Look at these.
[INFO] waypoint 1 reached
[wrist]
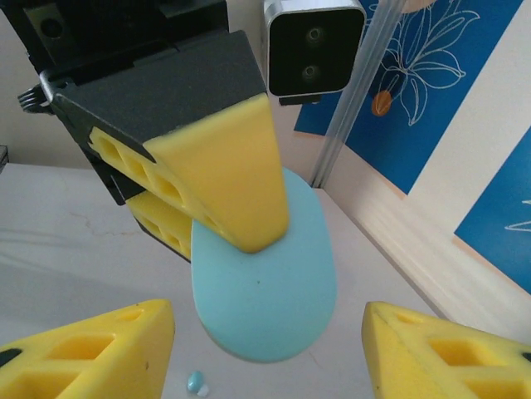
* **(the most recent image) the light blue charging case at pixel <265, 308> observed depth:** 8.6 cm.
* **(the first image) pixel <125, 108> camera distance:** 8.4 cm.
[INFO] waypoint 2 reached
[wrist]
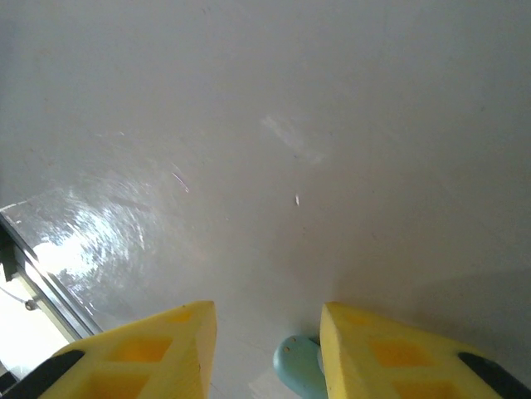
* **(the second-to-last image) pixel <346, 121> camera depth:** 84.2 cm.
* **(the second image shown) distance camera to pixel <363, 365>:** 6.0 cm.
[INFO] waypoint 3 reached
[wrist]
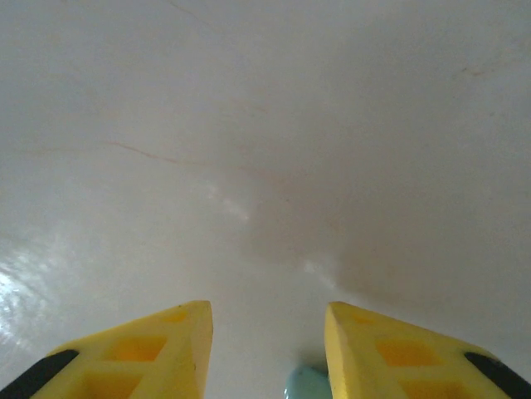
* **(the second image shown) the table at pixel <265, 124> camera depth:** 8.4 cm.
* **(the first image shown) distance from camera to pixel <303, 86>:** 15.4 cm.
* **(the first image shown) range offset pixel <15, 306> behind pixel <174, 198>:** 27.4 cm.
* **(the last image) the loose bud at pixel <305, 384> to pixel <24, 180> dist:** 13.5 cm.
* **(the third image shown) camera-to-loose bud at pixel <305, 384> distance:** 11.2 cm.
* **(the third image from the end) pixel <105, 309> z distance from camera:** 39.6 cm.
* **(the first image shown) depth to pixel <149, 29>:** 11.0 cm.
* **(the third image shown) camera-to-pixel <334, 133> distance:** 8.6 cm.
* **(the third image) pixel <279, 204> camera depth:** 9.8 cm.
